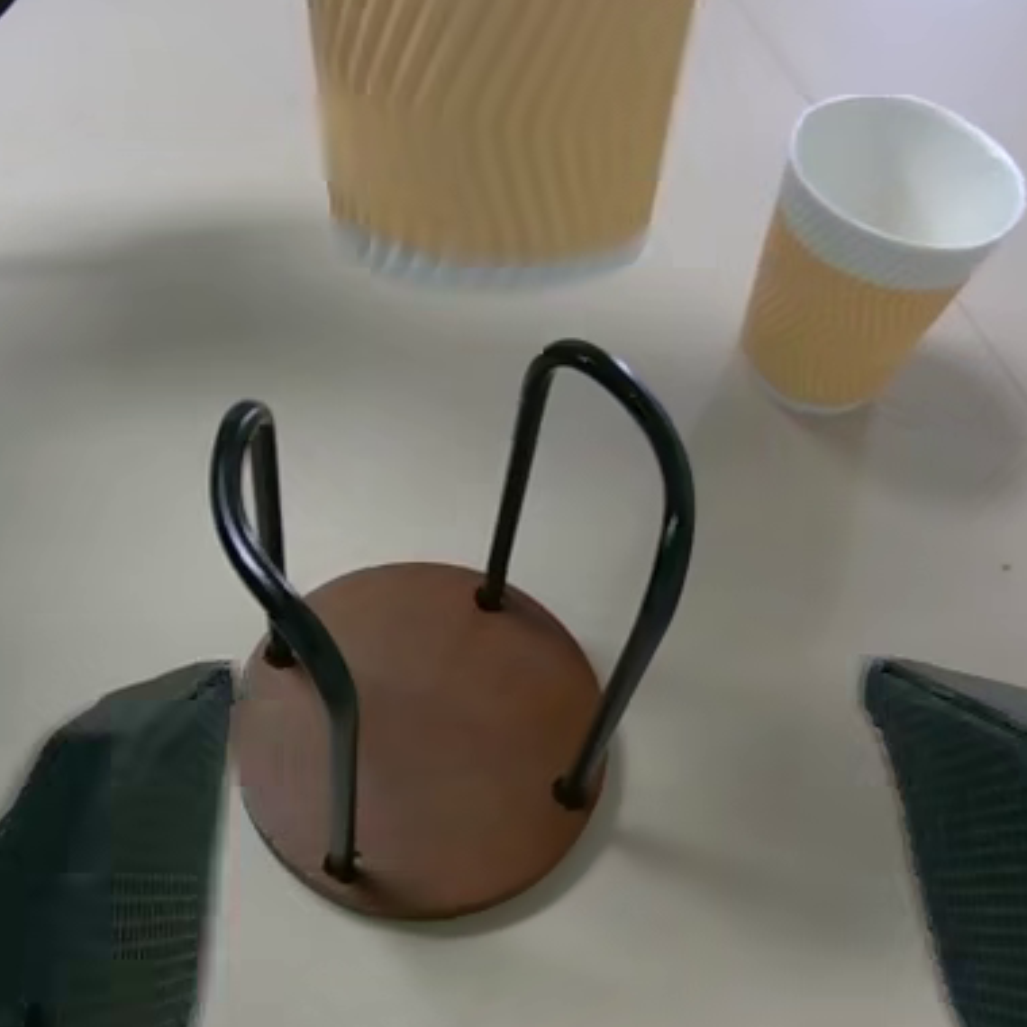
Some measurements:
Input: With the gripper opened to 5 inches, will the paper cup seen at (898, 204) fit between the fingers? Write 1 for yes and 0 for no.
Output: 1
